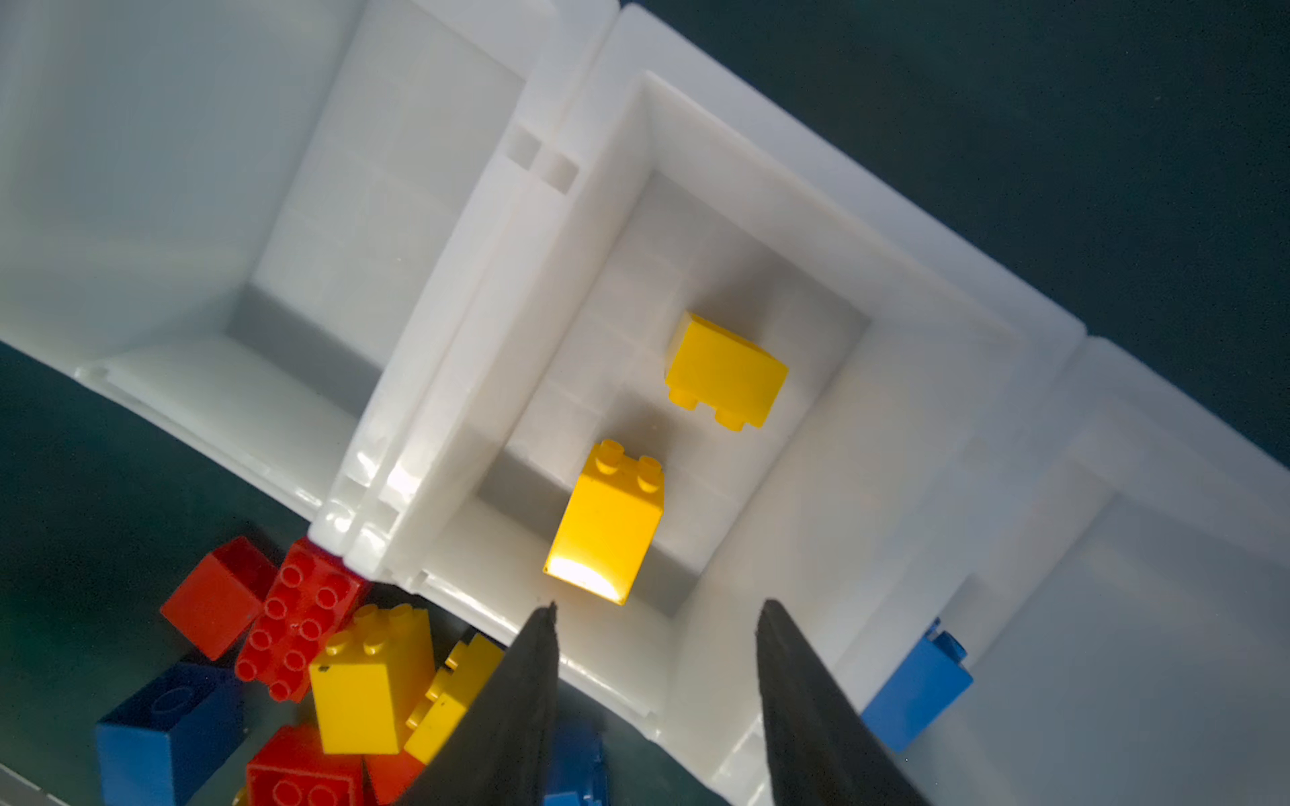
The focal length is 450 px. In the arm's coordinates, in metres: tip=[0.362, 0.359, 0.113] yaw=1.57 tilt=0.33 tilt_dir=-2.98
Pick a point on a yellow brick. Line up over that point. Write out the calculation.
Yellow brick: pixel (615, 502)
Spot straight below the gripper: (651, 504)
Gap right in the image ≈ -0.012 m
Gap up in the image ≈ 0.001 m
Image right, in the arm's axes = (cos(yaw), sin(yaw)) = (cos(1.57), sin(1.57)) = (0.001, 1.000)
Image up, in the arm's axes = (-sin(yaw), cos(yaw)) = (-1.000, 0.001)
Move = gap right × image right + gap up × image up = -0.012 × (0.001, 1.000) + 0.001 × (-1.000, 0.001) = (-0.001, -0.012) m
Goal = tip + move = (0.362, 0.359) + (-0.001, -0.012) = (0.361, 0.347) m
Length of the move = √((-0.001)² + (-0.012)²) = 0.012 m
Lined up to begin with (within 0.02 m)? 0.012 < 0.02, so yes
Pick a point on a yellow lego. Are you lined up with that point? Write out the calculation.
Yellow lego: pixel (723, 373)
Spot straight below the gripper: (651, 504)
Gap right in the image ≈ 0.023 m
Gap up in the image ≈ 0.045 m
Image right, in the arm's axes = (cos(yaw), sin(yaw)) = (cos(1.57), sin(1.57)) = (0.001, 1.000)
Image up, in the arm's axes = (-sin(yaw), cos(yaw)) = (-1.000, 0.001)
Move = gap right × image right + gap up × image up = 0.023 × (0.001, 1.000) + 0.045 × (-1.000, 0.001) = (-0.045, 0.023) m
Goal = tip + move = (0.362, 0.359) + (-0.045, 0.023) = (0.317, 0.382) m
Length of the move = √((-0.045)² + 0.023²) = 0.051 m
Lined up (within 0.02 m)? 0.051 ≥ 0.02, so no
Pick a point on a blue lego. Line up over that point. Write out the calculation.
Blue lego: pixel (168, 737)
Spot straight below the gripper: (651, 504)
Gap right in the image ≈ -0.199 m
Gap up in the image ≈ -0.100 m
Image right, in the arm's axes = (cos(yaw), sin(yaw)) = (cos(1.57), sin(1.57)) = (0.001, 1.000)
Image up, in the arm's axes = (-sin(yaw), cos(yaw)) = (-1.000, 0.001)
Move = gap right × image right + gap up × image up = -0.199 × (0.001, 1.000) + (-0.100) × (-1.000, 0.001) = (0.100, -0.199) m
Goal = tip + move = (0.362, 0.359) + (0.100, -0.199) = (0.462, 0.160) m
Length of the move = √(0.100² + (-0.199)²) = 0.223 m
Lined up to begin with (within 0.02 m)? 0.223 ≥ 0.02, so no
